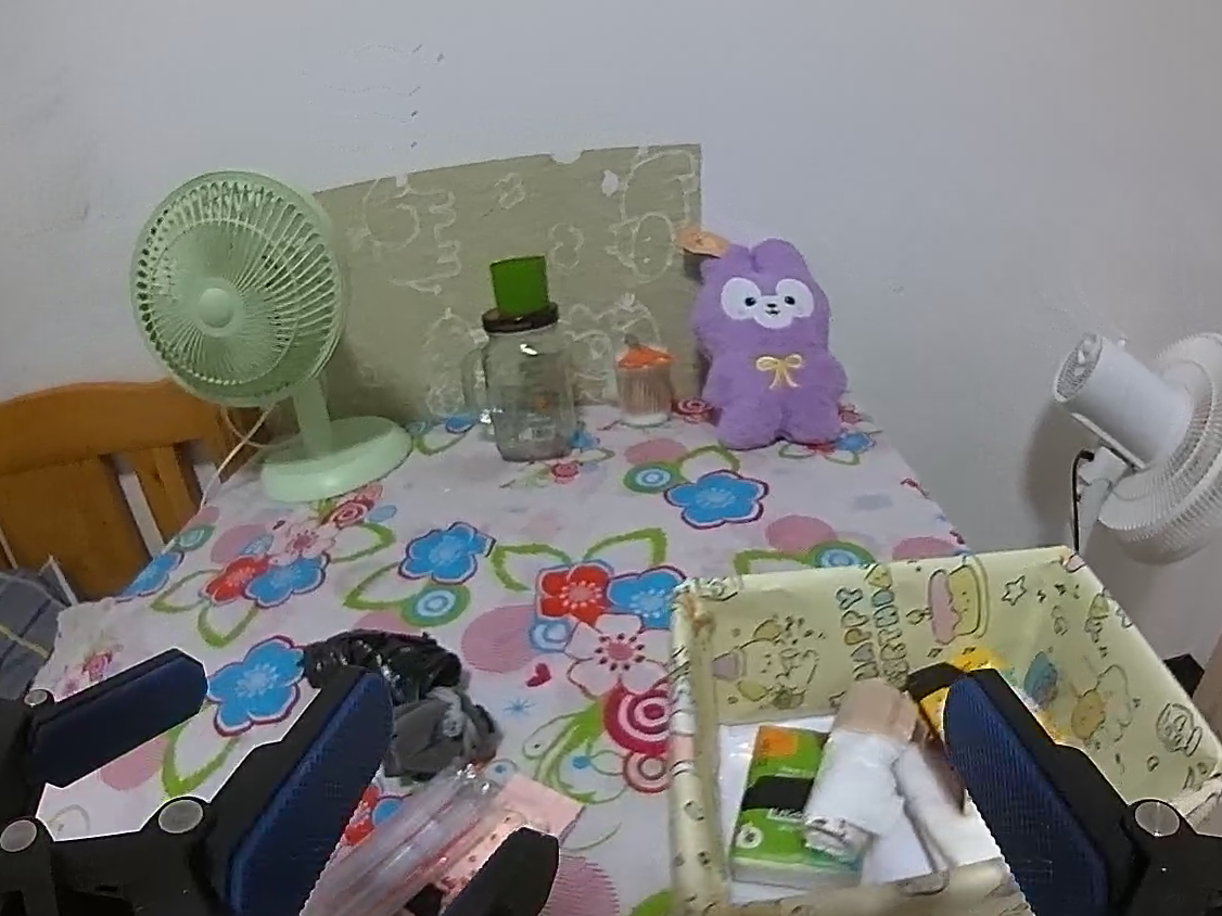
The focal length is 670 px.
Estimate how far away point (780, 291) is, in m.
0.630
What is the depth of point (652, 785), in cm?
30.2
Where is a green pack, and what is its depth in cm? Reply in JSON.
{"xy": [771, 853], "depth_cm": 22.8}
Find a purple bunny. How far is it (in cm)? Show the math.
Pixel: (759, 319)
Endpoints: (708, 357), (827, 335)
Apparent span = √((827 - 708)² + (357 - 335)²) = 121 px
Real span ≈ 11.8 cm
Distance = focal length × real span / apparent span = 670 × 11.8 / 121 = 65.3 cm
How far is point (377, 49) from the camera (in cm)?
55.3
